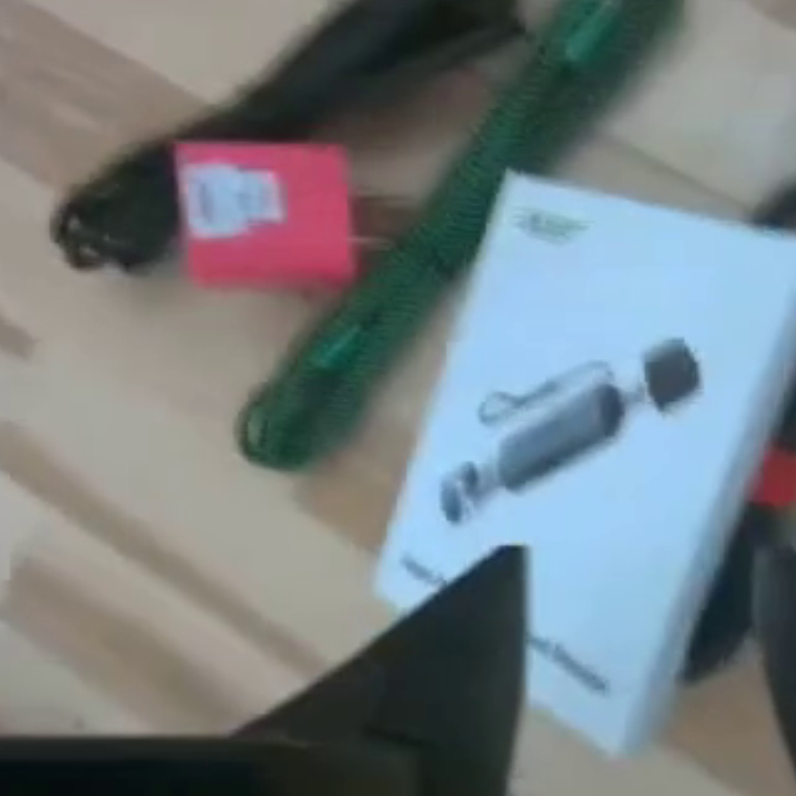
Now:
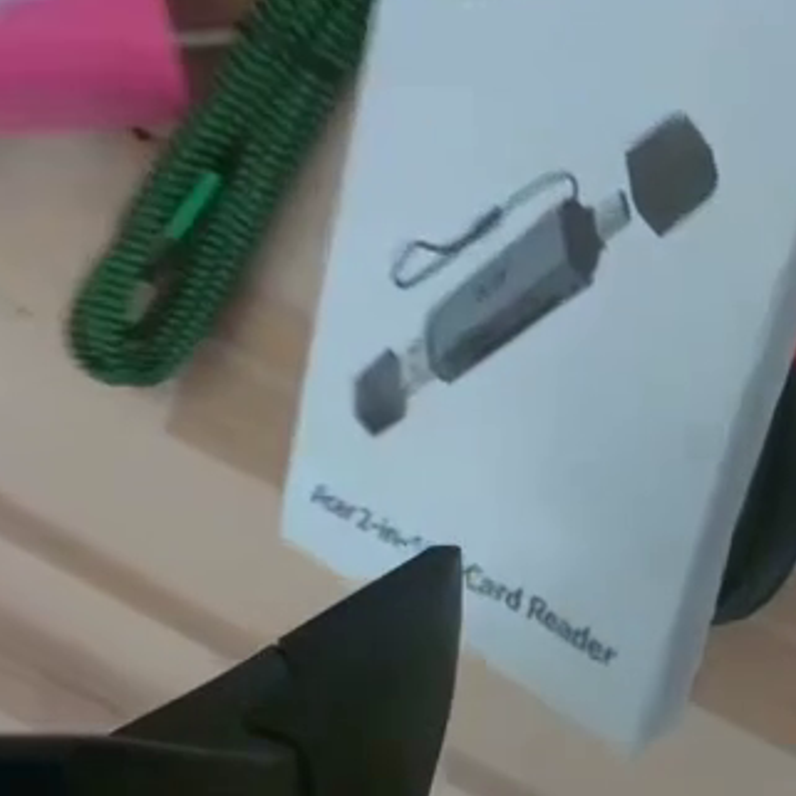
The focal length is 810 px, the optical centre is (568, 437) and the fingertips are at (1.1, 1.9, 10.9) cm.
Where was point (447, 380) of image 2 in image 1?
[511, 489]
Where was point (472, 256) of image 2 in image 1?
[534, 409]
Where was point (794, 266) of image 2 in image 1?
[741, 442]
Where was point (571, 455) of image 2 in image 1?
[592, 548]
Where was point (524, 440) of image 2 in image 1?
[562, 536]
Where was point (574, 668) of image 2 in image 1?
[580, 696]
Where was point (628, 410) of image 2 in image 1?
[630, 522]
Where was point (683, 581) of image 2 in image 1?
[654, 640]
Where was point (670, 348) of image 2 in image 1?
[660, 485]
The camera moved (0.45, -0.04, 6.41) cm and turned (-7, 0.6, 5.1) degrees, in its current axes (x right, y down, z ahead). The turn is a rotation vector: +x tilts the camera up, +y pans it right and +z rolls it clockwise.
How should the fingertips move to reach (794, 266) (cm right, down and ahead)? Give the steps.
In image 1: (741, 442)
Lens distortion: small
Corrected for the turn = (741, 442) rotated by (7, -0.6, -5.1) degrees = (729, 328)
Shift in x = 729 - 794 = -65 px
Pixels from centre = 729 - 568 = 161 px
Depth = (focal length · move right - pixels from centre · move ahead) / shift = (810 · 0.45 - 161 · 6.41) / (-65) = (364.5 - 1032.01) / (-65) = -667.51 / (-65) = 10.3 cm
Right of the camera = (x - centre x) · depth / focal length = (794 - 568) · 10.3 / 810 = 2.9 cm
Down from the camera = (y - centre y) · depth / focal length = (266 - 437) · 10.3 / 810 = -2.2 cm
Offset = (right, down, depth) - fingertips = (2.9, -2.2, 10.3) - (1.1, 1.9, 10.9) = (1.8, -4.1, -0.6) cm
Would the fingertips close on that exact spot? no
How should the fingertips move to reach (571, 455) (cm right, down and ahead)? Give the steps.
In image 1: (592, 548)
Lens distortion: small
Corrected for the turn = (592, 548) rotated by (7, -0.6, -5.1) degrees = (589, 446)
Shift in x = 589 - 571 = 18 px
Pixels from centre = 589 - 568 = 21 px
Depth = (focal length · move right - pixels from centre · move ahead) / shift = (810 · 0.45 - 21 · 6.41) / 18 = (364.5 - 134.61) / 18 = 229.89 / 18 = 12.8 cm
Right of the camera = (x - centre x) · depth / focal length = (571 - 568) · 12.8 / 810 = 0.0 cm
Down from the camera = (y - centre y) · depth / focal length = (455 - 437) · 12.8 / 810 = 0.3 cm
Offset = (right, down, depth) - fingertips = (0.0, 0.3, 12.8) - (1.1, 1.9, 10.9) = (-1.1, -1.6, 1.9) cm
Would the fingertips close on that exact spot? no
